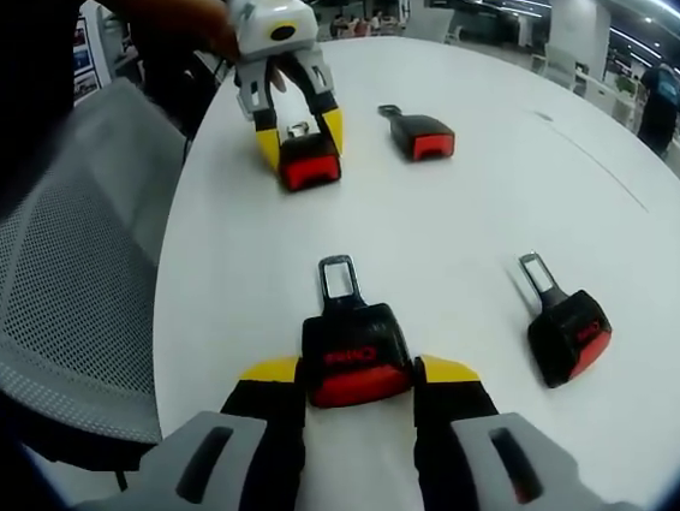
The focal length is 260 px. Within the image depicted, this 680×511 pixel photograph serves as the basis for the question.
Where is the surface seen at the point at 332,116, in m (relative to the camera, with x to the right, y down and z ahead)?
(-0.009, -0.140, 0.228)

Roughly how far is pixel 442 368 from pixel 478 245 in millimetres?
113

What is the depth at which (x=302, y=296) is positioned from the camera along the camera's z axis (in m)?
0.163

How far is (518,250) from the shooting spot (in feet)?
0.528

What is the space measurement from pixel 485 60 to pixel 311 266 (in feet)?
3.484

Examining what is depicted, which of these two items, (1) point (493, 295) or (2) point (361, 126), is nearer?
(1) point (493, 295)

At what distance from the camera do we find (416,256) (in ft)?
0.560

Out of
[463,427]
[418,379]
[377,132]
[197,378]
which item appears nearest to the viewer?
[463,427]

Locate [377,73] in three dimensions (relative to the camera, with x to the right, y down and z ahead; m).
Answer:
(0.089, -0.448, 0.508)

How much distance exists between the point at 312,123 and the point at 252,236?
0.220 meters

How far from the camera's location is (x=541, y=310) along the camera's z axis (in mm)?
129

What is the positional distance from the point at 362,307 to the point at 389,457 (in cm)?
8.8

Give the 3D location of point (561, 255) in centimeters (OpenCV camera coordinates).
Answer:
(18.1, 0.1, 15.0)

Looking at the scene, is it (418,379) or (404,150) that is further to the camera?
(404,150)

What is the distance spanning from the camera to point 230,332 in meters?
0.152

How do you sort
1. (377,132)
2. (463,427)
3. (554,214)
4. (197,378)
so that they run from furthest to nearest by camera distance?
(377,132) > (554,214) > (197,378) > (463,427)

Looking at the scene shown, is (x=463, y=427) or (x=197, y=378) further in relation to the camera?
(x=197, y=378)

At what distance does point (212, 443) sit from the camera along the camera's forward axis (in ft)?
0.162

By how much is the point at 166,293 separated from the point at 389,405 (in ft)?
0.621

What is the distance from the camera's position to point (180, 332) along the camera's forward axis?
0.506 feet

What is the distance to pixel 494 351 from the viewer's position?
0.399 feet

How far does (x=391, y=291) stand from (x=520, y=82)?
2.734ft

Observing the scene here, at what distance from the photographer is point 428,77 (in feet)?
1.526
